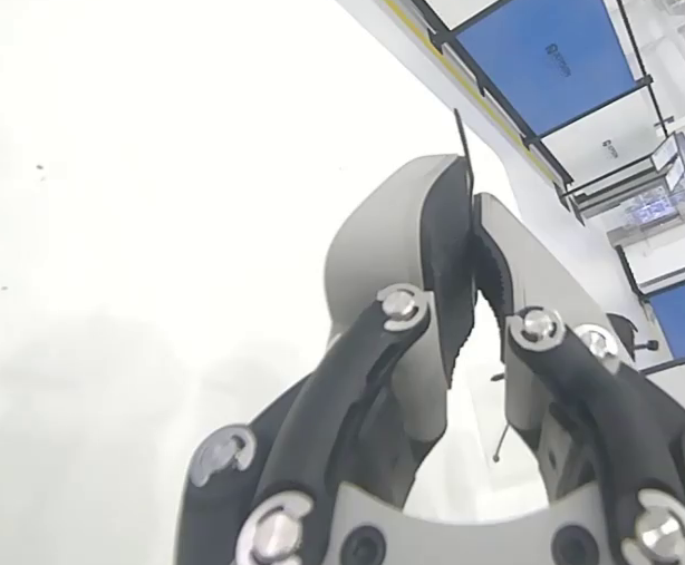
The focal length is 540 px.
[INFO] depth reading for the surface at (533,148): 10.9 ft
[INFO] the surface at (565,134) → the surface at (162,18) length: 11.3 ft
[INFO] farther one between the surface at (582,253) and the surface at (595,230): the surface at (595,230)
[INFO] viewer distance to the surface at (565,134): 10.4 ft
